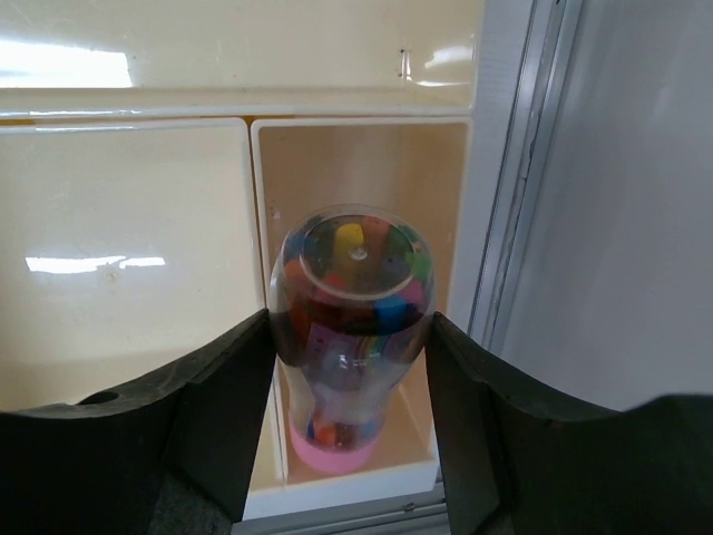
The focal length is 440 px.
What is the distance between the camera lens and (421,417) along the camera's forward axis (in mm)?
218

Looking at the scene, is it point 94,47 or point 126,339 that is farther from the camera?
point 126,339

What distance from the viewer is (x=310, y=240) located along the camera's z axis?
5.01 inches

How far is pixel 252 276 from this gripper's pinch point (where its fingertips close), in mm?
97

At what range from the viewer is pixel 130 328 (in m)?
0.227

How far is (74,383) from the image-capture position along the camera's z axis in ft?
0.766

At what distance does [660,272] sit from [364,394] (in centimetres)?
15.5

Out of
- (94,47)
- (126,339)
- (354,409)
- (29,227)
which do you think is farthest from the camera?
(126,339)

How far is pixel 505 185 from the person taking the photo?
249mm

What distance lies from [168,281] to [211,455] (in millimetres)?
151

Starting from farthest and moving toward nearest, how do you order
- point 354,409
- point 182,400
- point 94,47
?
point 94,47 > point 354,409 > point 182,400

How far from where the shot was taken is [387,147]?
8.40 inches

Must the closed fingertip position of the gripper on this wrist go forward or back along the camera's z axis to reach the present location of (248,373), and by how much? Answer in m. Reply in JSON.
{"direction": "back", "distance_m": 0.033}

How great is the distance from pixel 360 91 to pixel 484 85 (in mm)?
64

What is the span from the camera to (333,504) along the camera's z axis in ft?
1.077

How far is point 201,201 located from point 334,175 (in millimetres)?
65

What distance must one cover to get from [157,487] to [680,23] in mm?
250

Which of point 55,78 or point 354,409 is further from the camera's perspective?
point 55,78

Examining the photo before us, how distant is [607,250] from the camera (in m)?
0.231

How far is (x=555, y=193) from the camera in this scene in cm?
25.7

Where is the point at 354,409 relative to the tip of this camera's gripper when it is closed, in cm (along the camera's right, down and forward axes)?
(0.2, 2.9, -0.5)

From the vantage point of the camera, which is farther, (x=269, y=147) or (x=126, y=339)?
(x=126, y=339)

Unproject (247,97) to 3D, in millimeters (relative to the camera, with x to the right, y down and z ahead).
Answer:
(-50, -70, 184)

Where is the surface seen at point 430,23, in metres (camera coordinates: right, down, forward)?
(0.029, -0.107, 0.194)

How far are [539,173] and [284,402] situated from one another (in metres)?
0.189

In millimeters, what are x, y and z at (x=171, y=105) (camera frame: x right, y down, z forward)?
(-78, -64, 173)

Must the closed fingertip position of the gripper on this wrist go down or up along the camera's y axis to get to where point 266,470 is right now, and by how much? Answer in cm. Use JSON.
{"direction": "down", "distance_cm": 7.6}
